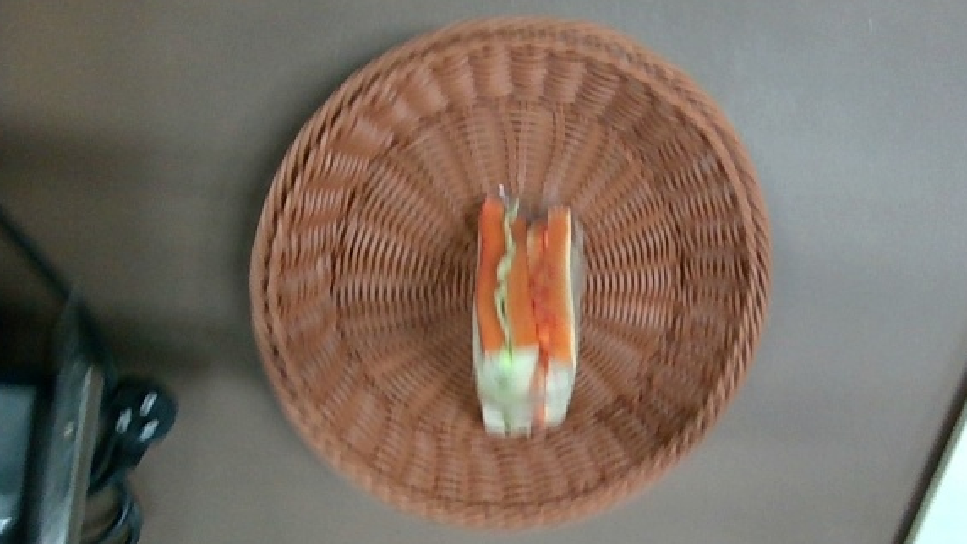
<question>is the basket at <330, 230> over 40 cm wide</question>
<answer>No</answer>
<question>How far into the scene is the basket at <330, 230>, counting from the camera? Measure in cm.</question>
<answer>37.2 cm</answer>
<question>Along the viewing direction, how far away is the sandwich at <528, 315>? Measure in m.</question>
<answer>0.309 m</answer>
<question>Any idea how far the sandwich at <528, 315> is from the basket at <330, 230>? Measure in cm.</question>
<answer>13.8 cm</answer>
